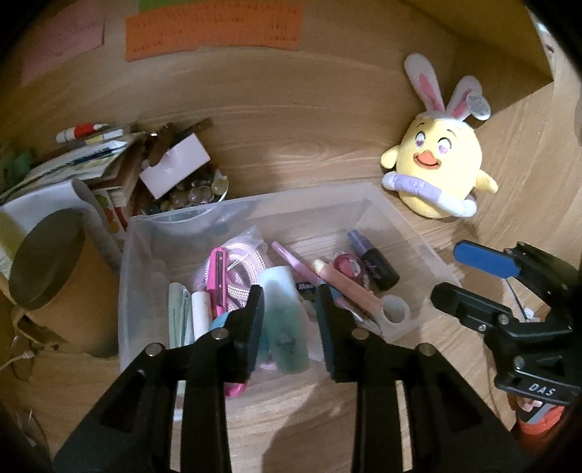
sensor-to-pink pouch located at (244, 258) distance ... 18.9 centimeters.
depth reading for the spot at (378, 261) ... 22.6 centimeters.
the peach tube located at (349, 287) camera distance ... 19.5 centimeters.
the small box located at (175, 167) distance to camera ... 19.3 centimeters.
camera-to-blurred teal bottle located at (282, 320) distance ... 13.1 centimeters.
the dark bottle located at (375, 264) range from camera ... 22.6 centimeters.
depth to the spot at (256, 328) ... 9.4 centimeters.
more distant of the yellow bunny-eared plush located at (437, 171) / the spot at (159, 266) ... The yellow bunny-eared plush located at (437, 171).
